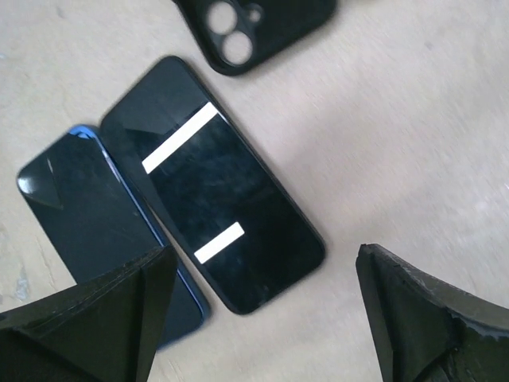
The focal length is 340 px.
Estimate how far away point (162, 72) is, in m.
0.190
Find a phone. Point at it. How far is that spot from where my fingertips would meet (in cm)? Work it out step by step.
Where the fingertips would meet: at (267, 252), depth ≈ 14.8 cm
Phone: at (239, 227), depth ≈ 19.6 cm
Ahead = object depth - fingertip depth = 19.6 - 14.8 = 4.8 cm
Right of the fingertips ≈ -1.9 cm
Down from the fingertips ≈ -0.6 cm
Straight-line distance = sqrt(ahead^2 + right^2 + down^2) = sqrt(4.8^2 + (-1.9)^2 + (-0.6)^2) = 5.2 cm
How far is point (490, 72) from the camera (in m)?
0.165
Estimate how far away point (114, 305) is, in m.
0.094
